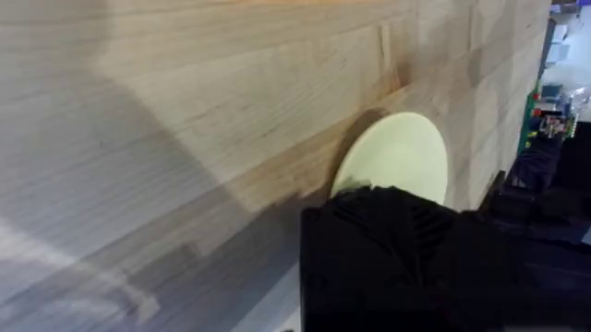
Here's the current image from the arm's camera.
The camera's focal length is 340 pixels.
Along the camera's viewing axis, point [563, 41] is 206 centimeters out.
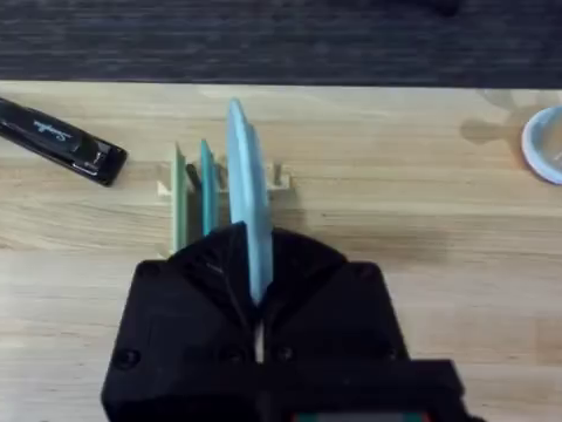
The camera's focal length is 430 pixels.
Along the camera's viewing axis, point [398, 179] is 43 centimeters out.
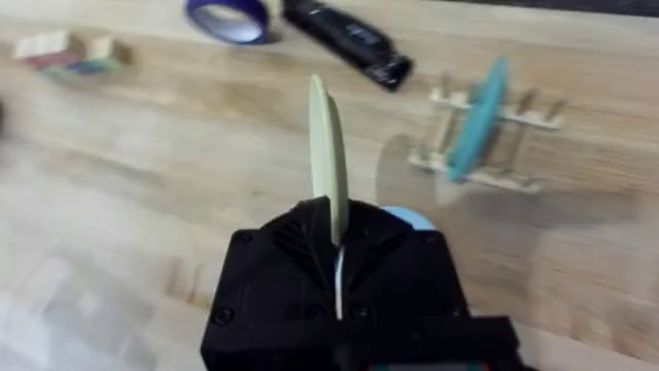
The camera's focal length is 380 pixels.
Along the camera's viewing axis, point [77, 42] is 52 centimeters out.
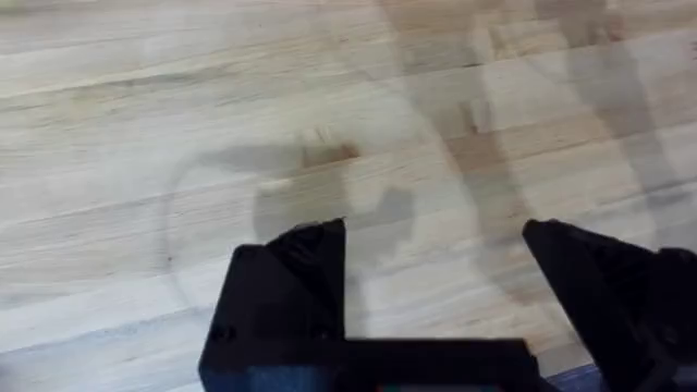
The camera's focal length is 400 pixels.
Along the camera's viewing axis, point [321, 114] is 50 centimeters out.
